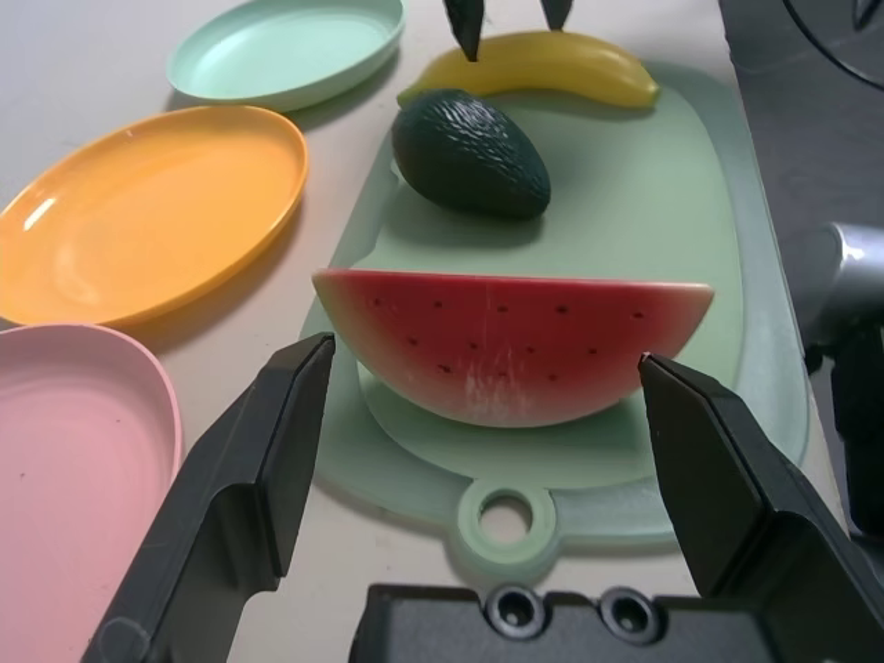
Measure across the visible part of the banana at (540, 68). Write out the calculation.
Actual size ≈ 13.9 cm
Endpoints: (427, 67), (644, 70)
Size in pixels = √((644 − 427)² + (70 − 67)²) = 217 px
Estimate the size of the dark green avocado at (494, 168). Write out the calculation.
Actual size ≈ 9.2 cm
Endpoints: (396, 120), (549, 196)
Size in pixels = √((549 − 396)² + (196 − 120)²) = 171 px
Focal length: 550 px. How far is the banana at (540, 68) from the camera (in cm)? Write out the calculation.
Distance = focal length × actual size ÷ size in pixels = 550 × 13.9 ÷ 217 = 35.2 cm
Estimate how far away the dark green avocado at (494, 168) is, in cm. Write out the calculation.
Distance = focal length × actual size ÷ size in pixels = 550 × 9.2 ÷ 171 = 29.6 cm
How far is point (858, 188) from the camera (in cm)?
122.2
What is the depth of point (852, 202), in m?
1.201
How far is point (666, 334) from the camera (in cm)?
17.1
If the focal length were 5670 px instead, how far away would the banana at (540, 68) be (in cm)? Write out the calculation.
Distance = focal length × actual size ÷ size in pixels = 5670 × 13.9 ÷ 217 = 363.2 cm
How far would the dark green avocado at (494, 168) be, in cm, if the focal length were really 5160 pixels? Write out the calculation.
Distance = focal length × actual size ÷ size in pixels = 5160 × 9.2 ÷ 171 = 277.6 cm
